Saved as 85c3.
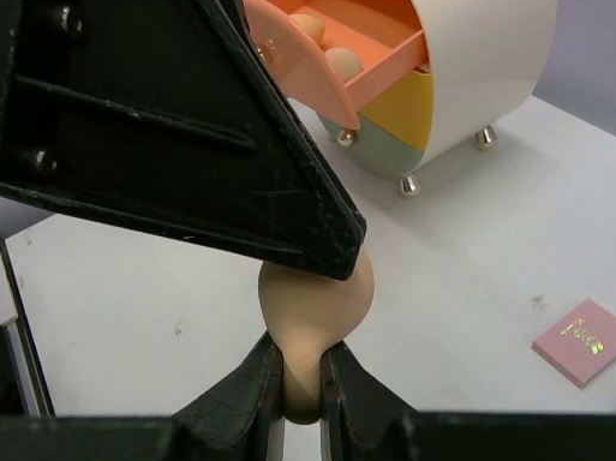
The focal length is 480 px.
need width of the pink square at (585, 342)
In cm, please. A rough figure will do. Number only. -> 5
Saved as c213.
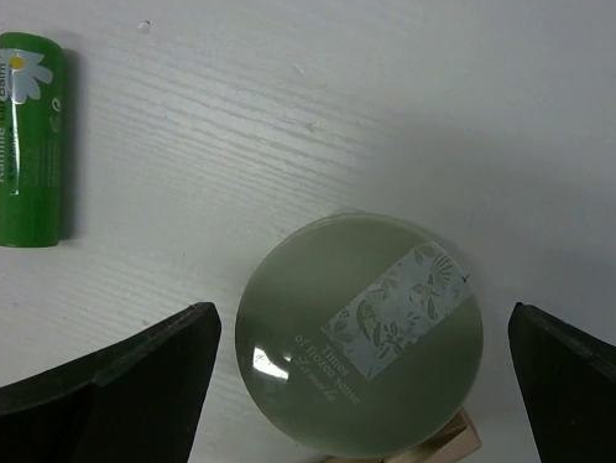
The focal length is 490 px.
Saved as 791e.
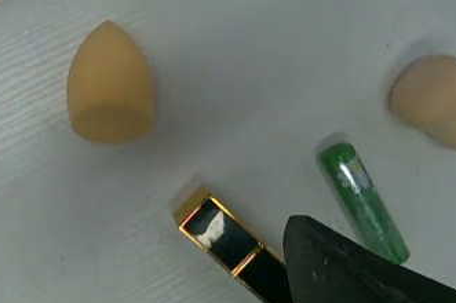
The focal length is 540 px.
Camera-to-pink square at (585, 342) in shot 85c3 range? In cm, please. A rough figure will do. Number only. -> 40
